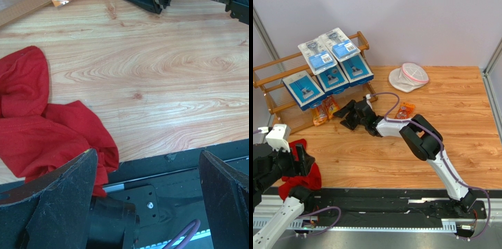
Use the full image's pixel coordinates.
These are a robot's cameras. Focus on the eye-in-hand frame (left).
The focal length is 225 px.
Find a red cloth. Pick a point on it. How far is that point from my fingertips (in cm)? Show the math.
Where the fingertips would meet: at (148, 155), depth ≈ 14.9 cm
Red cloth: at (18, 119), depth ≈ 32.5 cm
Ahead = object depth - fingertip depth = 32.5 - 14.9 = 17.6 cm
Right of the fingertips ≈ -19.0 cm
Down from the fingertips ≈ -2.9 cm
Total distance = √(ahead² + right² + down²) = √(17.6² + (-19.0)² + (-2.9)²) = 26.1 cm
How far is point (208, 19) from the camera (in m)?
0.469
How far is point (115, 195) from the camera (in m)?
0.390
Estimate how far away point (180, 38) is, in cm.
45.2
